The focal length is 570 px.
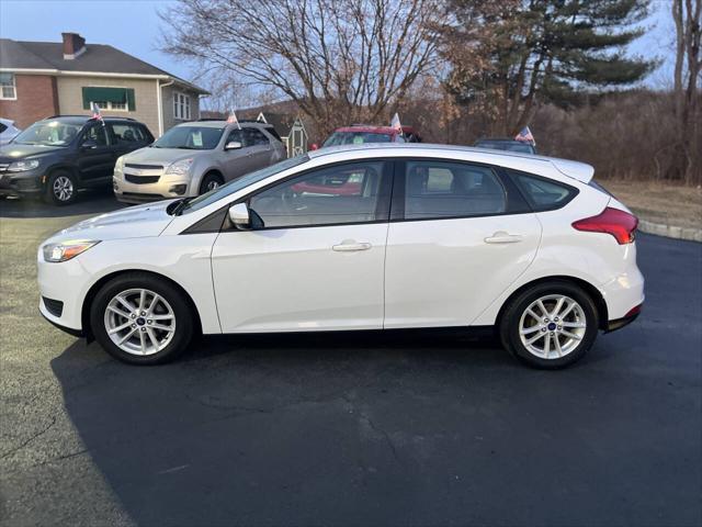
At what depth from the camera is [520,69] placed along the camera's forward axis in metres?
28.8

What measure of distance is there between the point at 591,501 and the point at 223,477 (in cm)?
183

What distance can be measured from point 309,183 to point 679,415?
9.48ft

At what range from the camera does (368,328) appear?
13.6 feet

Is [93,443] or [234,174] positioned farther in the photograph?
[234,174]

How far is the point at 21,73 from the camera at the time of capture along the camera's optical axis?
29.9 meters

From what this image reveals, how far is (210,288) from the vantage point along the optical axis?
13.2 feet

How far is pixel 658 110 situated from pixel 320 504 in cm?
2126

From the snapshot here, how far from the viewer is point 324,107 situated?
64.2 ft

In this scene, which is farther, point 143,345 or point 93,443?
point 143,345

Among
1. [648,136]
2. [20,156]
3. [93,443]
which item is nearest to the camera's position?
[93,443]

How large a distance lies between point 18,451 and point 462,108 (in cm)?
2771

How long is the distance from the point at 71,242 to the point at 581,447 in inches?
143

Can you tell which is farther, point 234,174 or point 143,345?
point 234,174

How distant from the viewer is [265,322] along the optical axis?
161 inches

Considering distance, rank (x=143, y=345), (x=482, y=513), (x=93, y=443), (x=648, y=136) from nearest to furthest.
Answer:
(x=482, y=513), (x=93, y=443), (x=143, y=345), (x=648, y=136)

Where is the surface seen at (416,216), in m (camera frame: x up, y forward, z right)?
(0.33, 4.09, 0.46)

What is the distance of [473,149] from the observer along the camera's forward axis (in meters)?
4.46

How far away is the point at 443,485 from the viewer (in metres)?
2.88

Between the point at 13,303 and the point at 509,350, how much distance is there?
4556 mm

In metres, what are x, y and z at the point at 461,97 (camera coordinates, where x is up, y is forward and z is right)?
(7.97, 27.55, 5.29)

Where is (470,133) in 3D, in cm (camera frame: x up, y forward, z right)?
(691, 3052, 632)

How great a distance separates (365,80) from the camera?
1900cm
